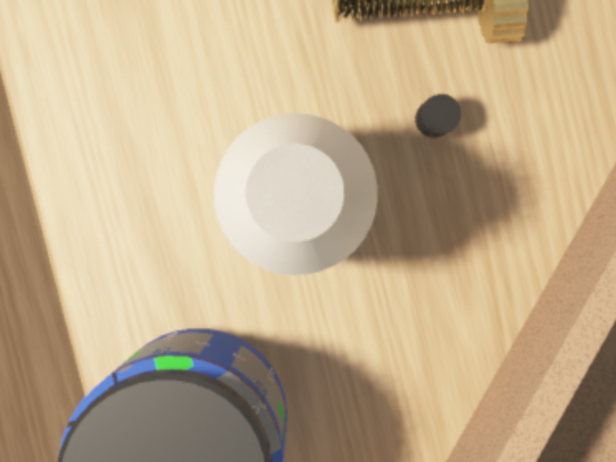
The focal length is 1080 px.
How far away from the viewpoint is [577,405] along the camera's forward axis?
0.48 m

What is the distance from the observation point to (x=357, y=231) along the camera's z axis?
1.217 ft

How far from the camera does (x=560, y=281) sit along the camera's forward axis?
0.47 m

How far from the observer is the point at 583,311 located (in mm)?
411
